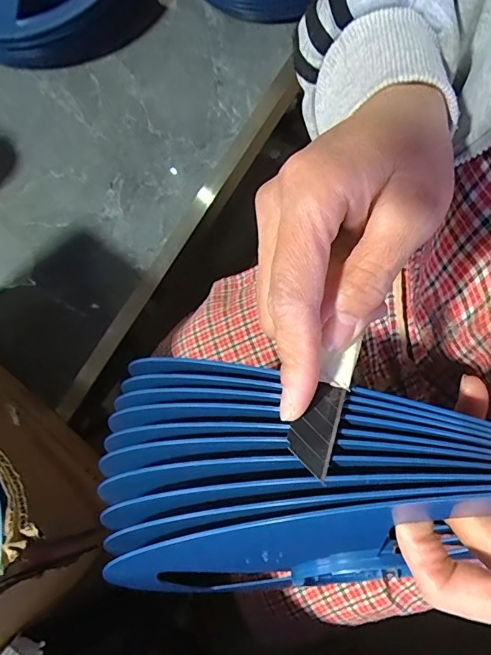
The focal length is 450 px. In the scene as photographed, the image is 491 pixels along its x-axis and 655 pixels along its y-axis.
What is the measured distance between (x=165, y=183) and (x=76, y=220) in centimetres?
13.7

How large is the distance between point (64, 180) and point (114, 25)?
0.267 m

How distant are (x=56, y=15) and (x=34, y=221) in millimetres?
304

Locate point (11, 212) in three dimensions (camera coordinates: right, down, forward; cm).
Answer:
(-33.1, -15.7, 71.1)

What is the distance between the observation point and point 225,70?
775 millimetres

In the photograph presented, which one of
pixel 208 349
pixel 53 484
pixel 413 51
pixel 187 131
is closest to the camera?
pixel 413 51

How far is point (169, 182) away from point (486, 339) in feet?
1.820

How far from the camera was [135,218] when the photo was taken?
0.688m

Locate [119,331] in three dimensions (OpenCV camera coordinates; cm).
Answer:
(-16.6, 1.2, 63.4)

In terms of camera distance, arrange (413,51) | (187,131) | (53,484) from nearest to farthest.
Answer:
(413,51)
(53,484)
(187,131)

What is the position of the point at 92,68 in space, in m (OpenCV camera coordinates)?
(-0.237, -0.406, 0.801)

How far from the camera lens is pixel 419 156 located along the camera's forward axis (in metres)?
0.161

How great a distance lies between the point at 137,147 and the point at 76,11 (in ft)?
0.685

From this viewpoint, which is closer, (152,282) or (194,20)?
(152,282)

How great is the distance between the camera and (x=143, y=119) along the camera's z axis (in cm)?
76.4

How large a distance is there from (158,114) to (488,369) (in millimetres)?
678

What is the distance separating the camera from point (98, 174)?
72.7 cm

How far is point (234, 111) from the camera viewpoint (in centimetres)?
72.9

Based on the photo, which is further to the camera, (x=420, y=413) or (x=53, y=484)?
(x=53, y=484)

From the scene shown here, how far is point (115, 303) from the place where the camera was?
2.168 feet

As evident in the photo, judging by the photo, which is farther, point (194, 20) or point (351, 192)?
point (194, 20)

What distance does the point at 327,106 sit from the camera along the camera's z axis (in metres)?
0.254

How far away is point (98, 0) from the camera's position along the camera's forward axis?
30.07 inches
